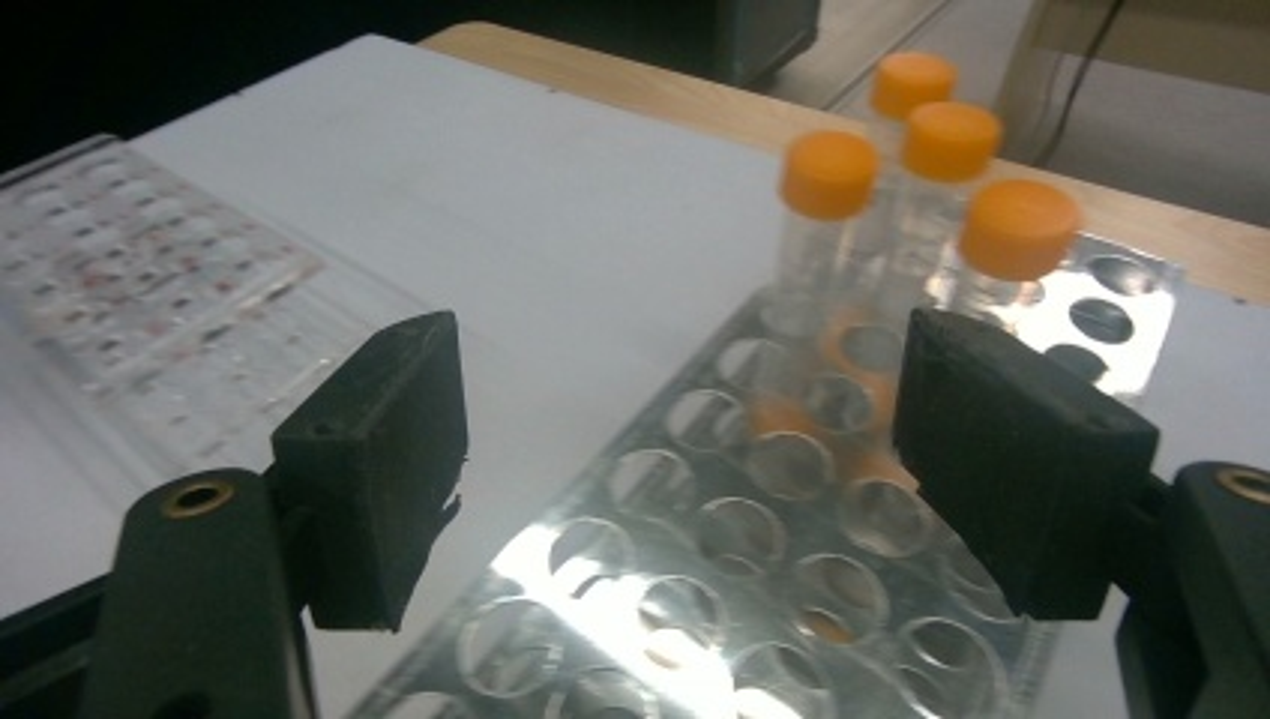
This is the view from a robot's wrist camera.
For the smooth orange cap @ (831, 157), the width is 0.7 in.
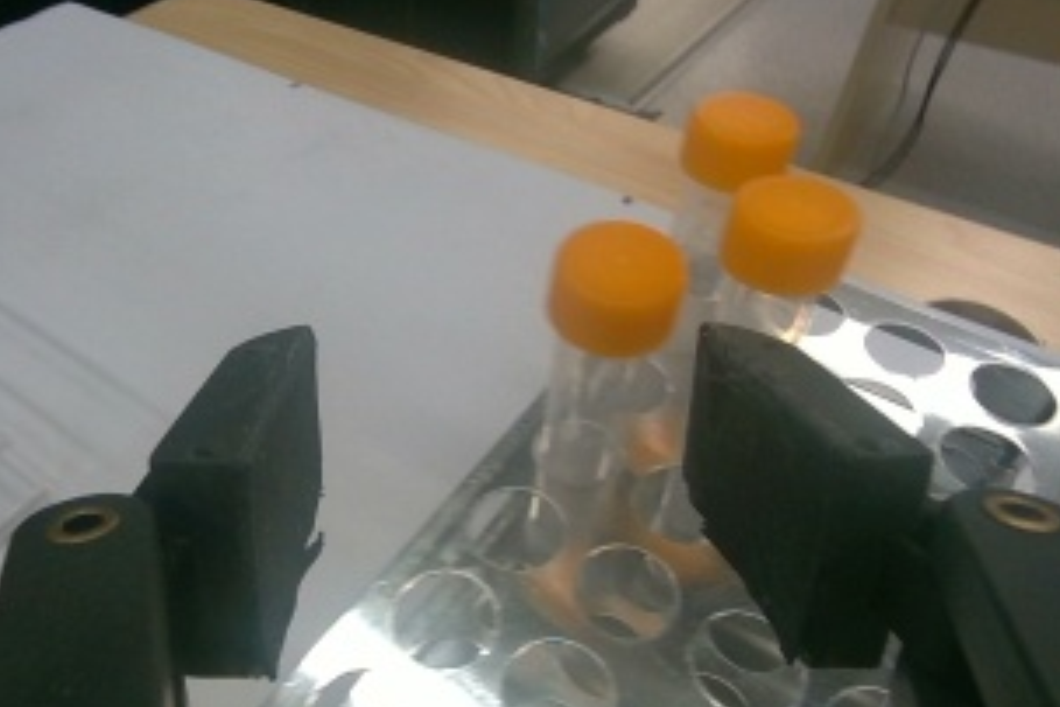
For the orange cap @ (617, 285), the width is 0.8 in.
